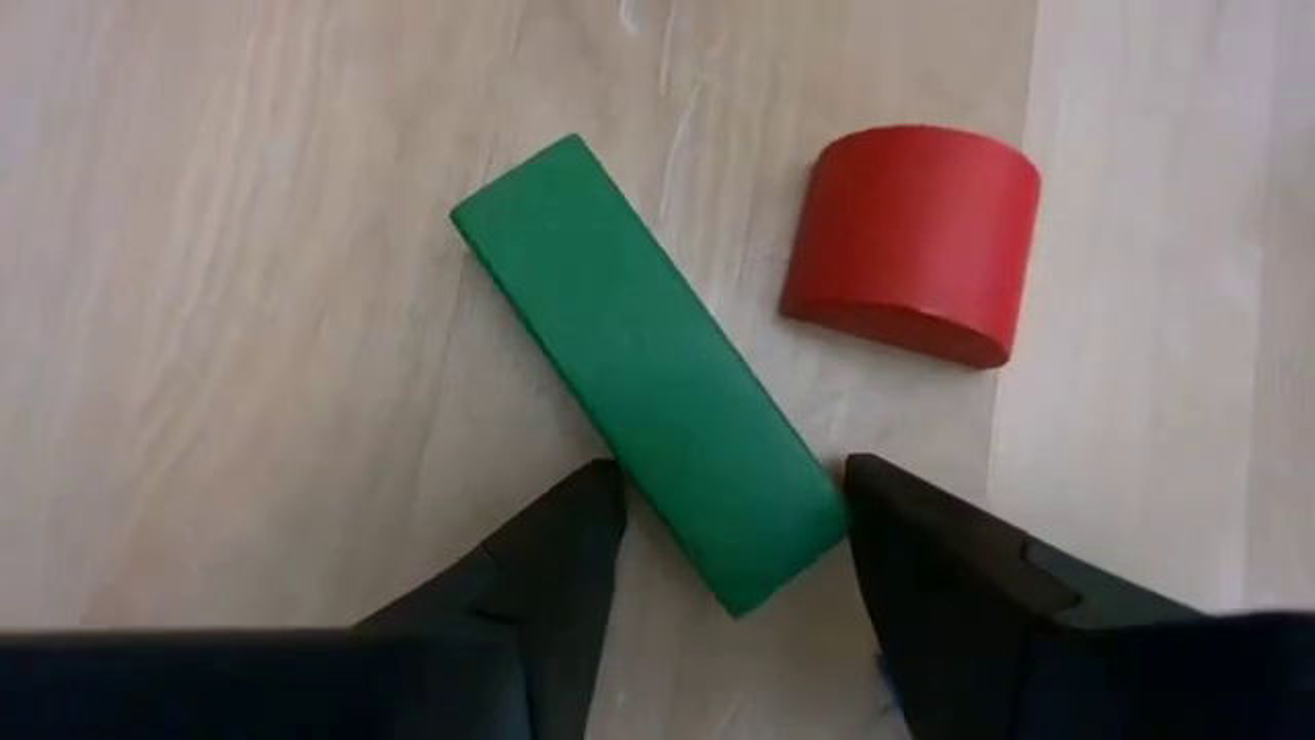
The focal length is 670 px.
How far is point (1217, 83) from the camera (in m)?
0.121
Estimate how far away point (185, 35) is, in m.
0.111
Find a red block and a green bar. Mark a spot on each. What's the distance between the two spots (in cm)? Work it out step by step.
Red block: at (925, 194), depth ≈ 9.5 cm
Green bar: at (728, 473), depth ≈ 9.2 cm
Offset in the image plane ≈ 4.9 cm
Depth offset = 9.5 − 9.2 = 0.3 cm
Distance = √(offset in the image plane² + depth offset²) = √(4.9² + 0.3²) = 4.9 cm
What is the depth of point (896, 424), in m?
0.109
